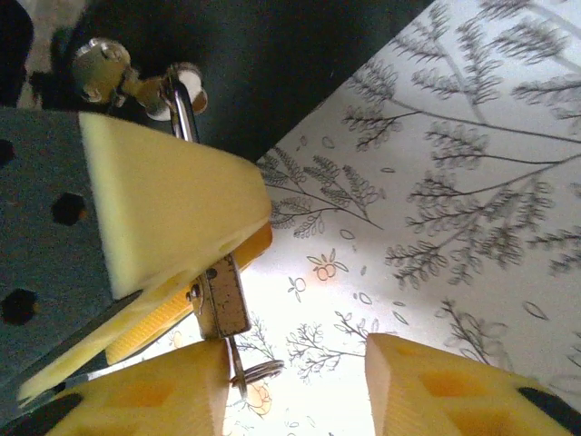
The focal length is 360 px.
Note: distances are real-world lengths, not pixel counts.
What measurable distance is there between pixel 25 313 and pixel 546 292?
0.368ft

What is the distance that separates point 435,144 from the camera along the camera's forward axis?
0.11m

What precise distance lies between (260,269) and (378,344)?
0.09 metres

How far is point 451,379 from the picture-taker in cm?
7.1

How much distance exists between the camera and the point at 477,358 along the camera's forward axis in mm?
98

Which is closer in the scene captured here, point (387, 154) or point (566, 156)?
point (566, 156)

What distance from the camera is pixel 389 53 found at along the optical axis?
12.3cm

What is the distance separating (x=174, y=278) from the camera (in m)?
0.07

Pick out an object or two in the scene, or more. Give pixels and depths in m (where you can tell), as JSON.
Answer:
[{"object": "wire ring", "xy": [259, 369]}, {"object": "key", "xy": [234, 357], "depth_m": 0.092}, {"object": "padlock", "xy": [225, 304], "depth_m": 0.082}]

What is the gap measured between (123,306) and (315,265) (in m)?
0.09

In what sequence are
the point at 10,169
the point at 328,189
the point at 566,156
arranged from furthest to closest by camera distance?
the point at 328,189 → the point at 566,156 → the point at 10,169

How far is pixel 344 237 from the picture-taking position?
13.2 cm

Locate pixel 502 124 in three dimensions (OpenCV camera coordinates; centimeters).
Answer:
(5.8, -2.6, 9.7)

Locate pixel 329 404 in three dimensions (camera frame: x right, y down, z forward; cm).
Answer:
(1.4, 7.0, 13.1)

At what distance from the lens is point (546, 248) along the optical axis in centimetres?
8.9

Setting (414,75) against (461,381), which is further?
(414,75)

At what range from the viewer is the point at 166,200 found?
0.217 ft

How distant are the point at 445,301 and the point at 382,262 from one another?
2.3 cm
